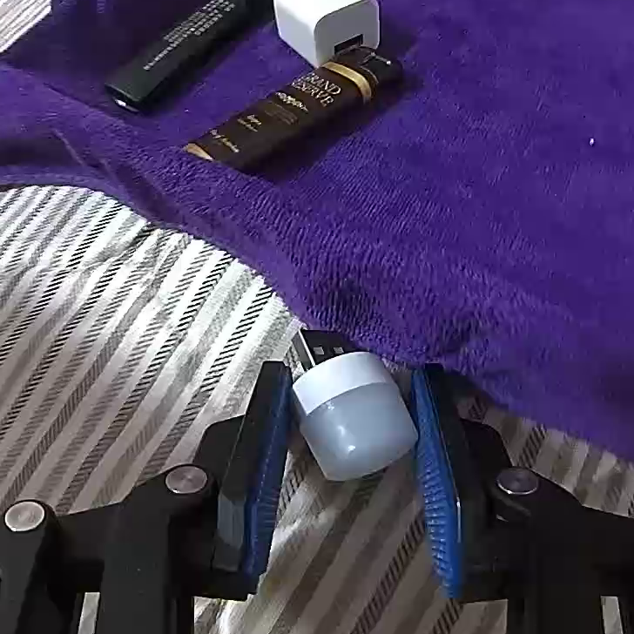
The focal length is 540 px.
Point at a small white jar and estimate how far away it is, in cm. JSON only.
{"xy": [354, 413], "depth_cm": 10.4}
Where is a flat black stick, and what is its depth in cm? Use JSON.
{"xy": [188, 48], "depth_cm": 18.4}
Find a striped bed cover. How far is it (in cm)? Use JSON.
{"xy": [97, 340], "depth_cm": 13.8}
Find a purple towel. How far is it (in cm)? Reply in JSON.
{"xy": [515, 191], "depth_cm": 15.3}
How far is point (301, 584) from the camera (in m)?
0.103
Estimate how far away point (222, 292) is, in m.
0.144
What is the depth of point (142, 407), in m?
0.128
